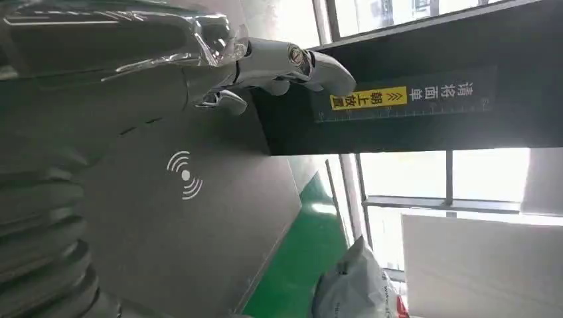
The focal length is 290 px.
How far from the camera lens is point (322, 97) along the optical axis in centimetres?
38.5

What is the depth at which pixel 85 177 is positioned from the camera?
22.8 centimetres

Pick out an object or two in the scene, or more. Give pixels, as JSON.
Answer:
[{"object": "parcel", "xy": [351, 285]}]

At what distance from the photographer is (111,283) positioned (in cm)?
24.6
